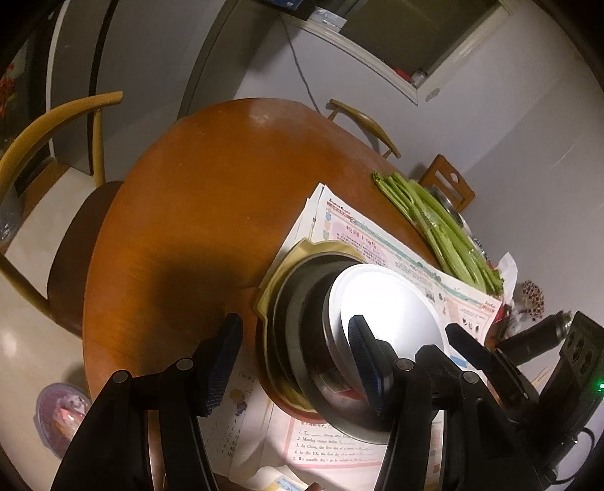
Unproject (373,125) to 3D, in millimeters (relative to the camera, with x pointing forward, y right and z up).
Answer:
(1113, 423, 747)

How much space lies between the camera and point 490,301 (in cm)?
42.2

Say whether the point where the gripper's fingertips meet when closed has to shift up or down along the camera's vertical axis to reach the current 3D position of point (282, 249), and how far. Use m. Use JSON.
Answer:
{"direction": "up", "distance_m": 0.044}

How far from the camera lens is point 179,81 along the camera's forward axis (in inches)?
19.87

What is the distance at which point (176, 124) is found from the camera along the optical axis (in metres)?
0.27

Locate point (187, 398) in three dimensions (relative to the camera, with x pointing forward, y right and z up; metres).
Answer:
(0.060, -0.036, -0.046)

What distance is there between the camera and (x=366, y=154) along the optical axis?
0.60 m

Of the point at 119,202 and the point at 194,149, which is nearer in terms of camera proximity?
the point at 119,202

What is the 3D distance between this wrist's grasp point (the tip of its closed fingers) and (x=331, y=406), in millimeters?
55

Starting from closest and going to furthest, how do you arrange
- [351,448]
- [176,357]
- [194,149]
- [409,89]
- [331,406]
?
1. [331,406]
2. [176,357]
3. [351,448]
4. [194,149]
5. [409,89]

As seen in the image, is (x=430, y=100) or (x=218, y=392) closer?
(x=218, y=392)

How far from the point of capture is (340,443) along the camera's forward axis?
16.3 centimetres

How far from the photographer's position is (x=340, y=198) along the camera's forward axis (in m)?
0.37

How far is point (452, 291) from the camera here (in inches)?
17.37

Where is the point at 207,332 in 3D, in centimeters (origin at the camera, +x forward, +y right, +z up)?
(16.6, -7.1, -5.8)

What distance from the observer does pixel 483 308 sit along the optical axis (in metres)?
0.43

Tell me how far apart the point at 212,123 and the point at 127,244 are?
0.25m

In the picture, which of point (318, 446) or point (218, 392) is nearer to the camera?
point (218, 392)

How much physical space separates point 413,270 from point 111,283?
43.0 centimetres

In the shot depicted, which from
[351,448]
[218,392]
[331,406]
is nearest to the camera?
[218,392]

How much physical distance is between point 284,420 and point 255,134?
1.305 feet

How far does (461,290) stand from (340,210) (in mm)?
355

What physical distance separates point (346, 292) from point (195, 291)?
0.12 metres

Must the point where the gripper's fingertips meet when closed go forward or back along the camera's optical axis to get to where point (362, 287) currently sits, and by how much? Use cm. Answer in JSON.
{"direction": "forward", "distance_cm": 3.1}

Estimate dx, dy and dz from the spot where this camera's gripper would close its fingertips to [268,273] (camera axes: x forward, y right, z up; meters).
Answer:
(0.090, -0.028, 0.020)

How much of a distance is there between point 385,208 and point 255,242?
329 mm

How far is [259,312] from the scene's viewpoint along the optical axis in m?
0.15
